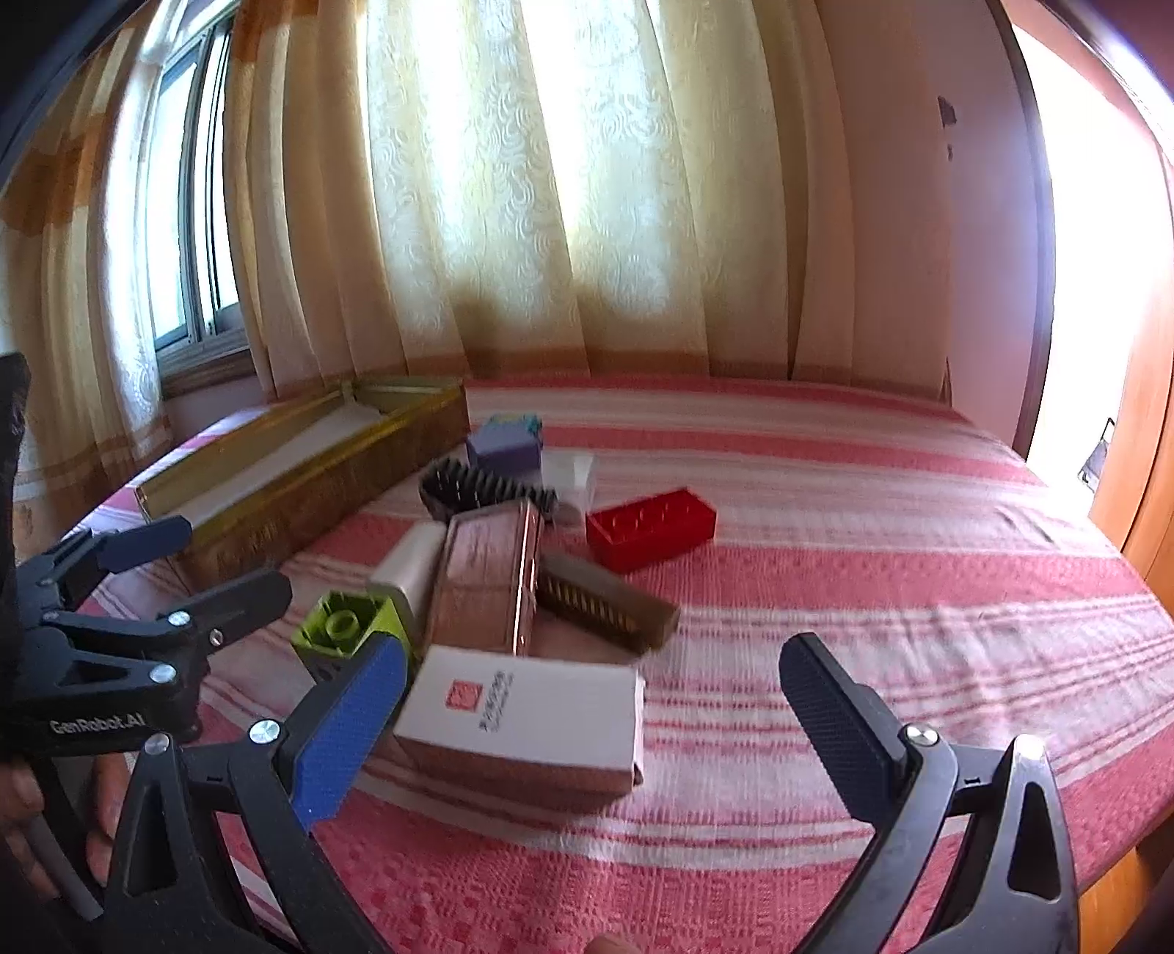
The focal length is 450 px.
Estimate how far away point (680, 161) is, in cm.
39.4
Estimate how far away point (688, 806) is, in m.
0.120
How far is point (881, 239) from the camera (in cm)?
39.3
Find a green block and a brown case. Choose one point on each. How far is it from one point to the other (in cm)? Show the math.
Green block: pixel (340, 624), depth: about 14.5 cm
Brown case: pixel (577, 591), depth: about 18.7 cm
Gap in the image plane: about 8.7 cm
Depth gap = 18.7 - 14.5 = 4.2 cm
Total distance = sqrt(gap in the image plane^2 + depth gap^2) = sqrt(8.7^2 + 4.2^2) = 9.7 cm
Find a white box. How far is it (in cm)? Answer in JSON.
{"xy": [556, 723], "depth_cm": 12.5}
